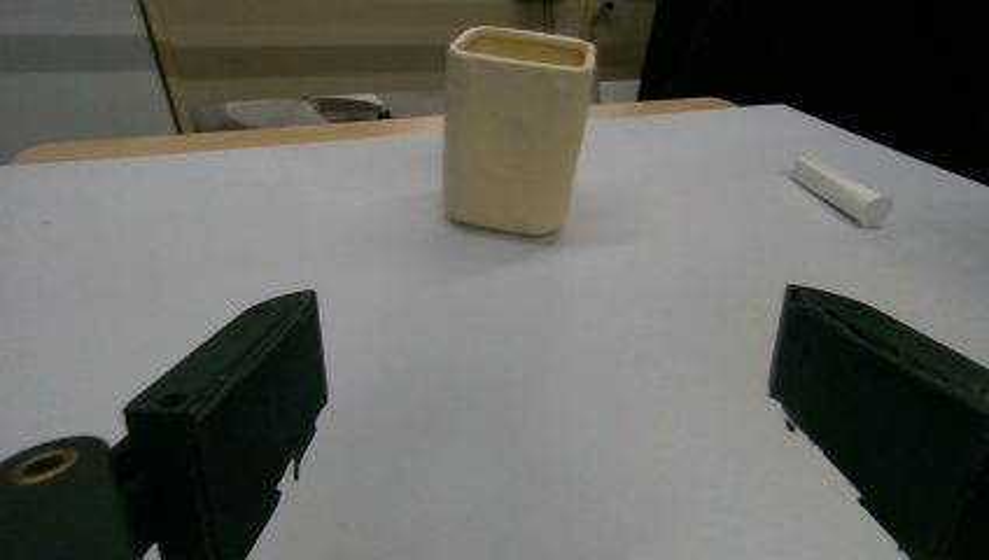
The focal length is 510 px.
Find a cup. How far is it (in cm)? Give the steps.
Location: (521, 131)
Edge pixels: (443, 119), (581, 142)
Size in pixels = sqrt((581 - 443)**2 + (142 - 119)**2) = 140 px
Actual size ~ 8.1 cm
Depth = focal length * actual size / size in pixels = 510 * 8.1 / 140 = 29.5 cm
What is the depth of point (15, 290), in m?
0.25
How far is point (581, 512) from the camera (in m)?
0.19
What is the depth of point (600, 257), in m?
0.33
